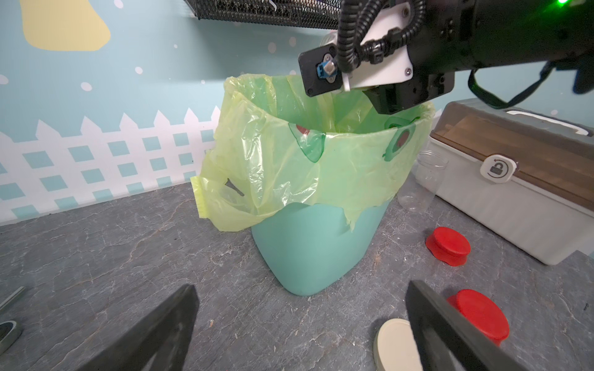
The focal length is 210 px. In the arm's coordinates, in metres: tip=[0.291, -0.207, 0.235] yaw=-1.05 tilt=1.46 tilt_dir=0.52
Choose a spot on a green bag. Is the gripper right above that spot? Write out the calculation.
Green bag: pixel (289, 160)
Where the gripper would land: below the image
Error right in the image ≈ -0.010 m
Error up in the image ≈ 0.093 m
Image right, in the arm's axes = (cos(yaw), sin(yaw)) = (cos(-1.05), sin(-1.05)) = (0.498, -0.867)
Image up, in the arm's axes = (-sin(yaw), cos(yaw)) = (0.867, 0.498)
Move = error right * image right + error up * image up = -0.010 * (0.498, -0.867) + 0.093 * (0.867, 0.498) = (0.076, 0.055) m
Target = tip + move = (0.291, -0.207) + (0.076, 0.055) = (0.367, -0.152) m
Distance to move = sqrt(0.076^2 + 0.055^2) = 0.094 m
Lined up (within 0.02 m)? 0.094 >= 0.02, so no
